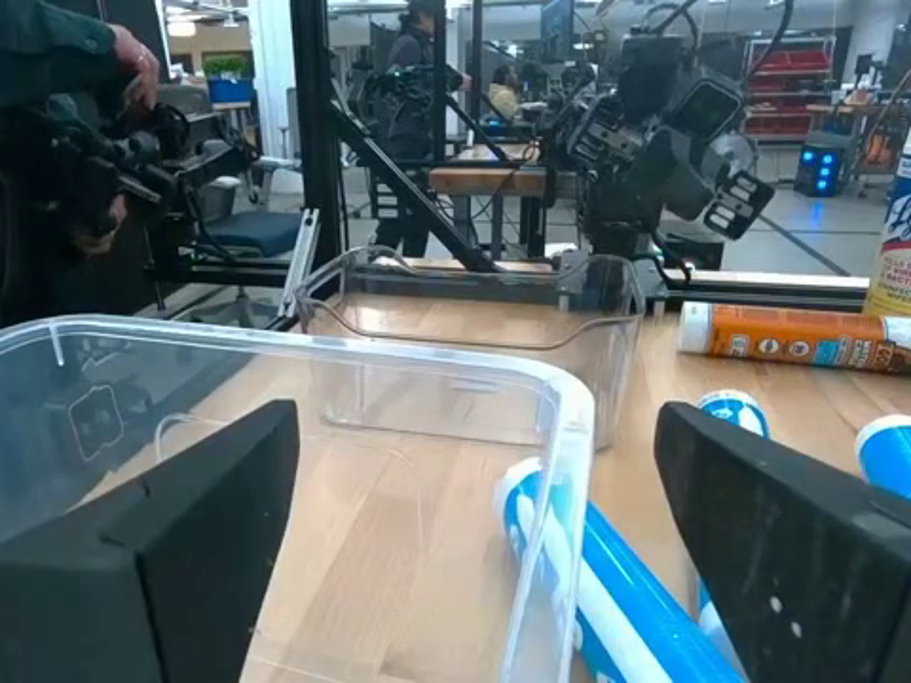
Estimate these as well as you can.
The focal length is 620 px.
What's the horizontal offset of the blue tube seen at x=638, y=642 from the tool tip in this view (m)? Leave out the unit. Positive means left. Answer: -0.078
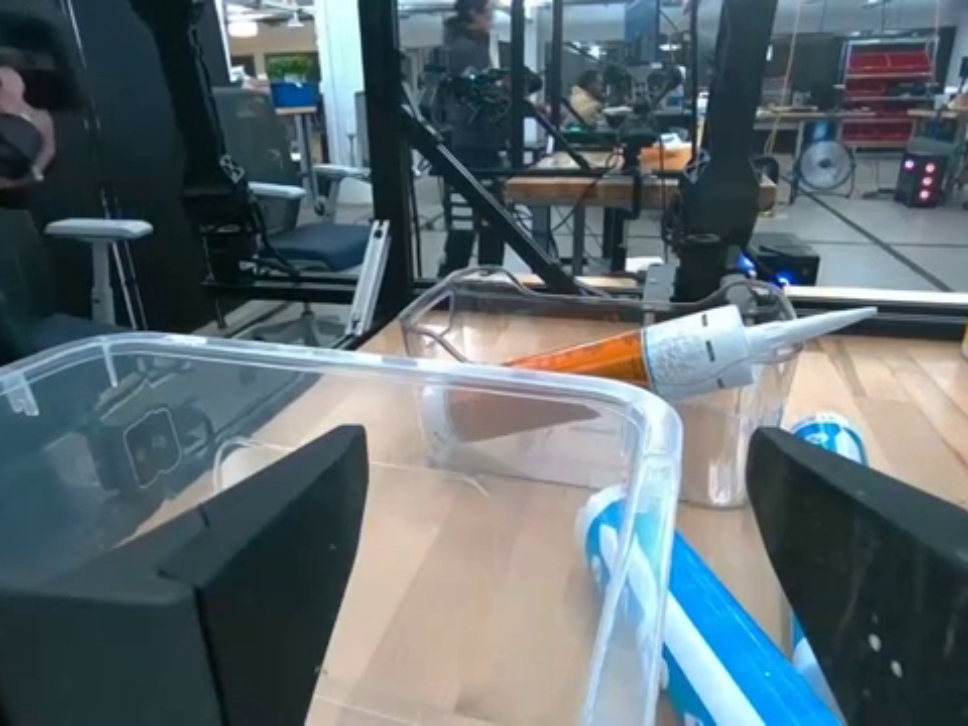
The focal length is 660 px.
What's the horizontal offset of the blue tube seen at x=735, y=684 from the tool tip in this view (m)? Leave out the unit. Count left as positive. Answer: -0.080
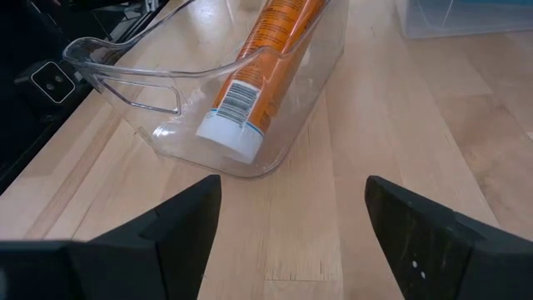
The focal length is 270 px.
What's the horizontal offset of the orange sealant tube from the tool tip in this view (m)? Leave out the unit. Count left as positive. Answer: 0.032
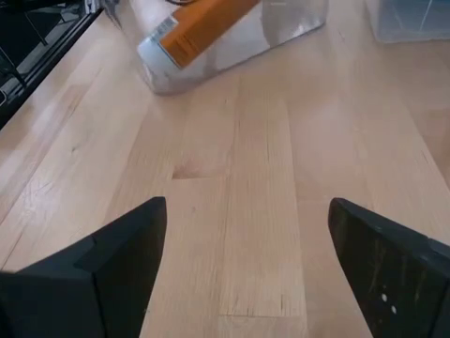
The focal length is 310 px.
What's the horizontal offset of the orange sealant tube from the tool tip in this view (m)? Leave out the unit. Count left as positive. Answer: 0.026
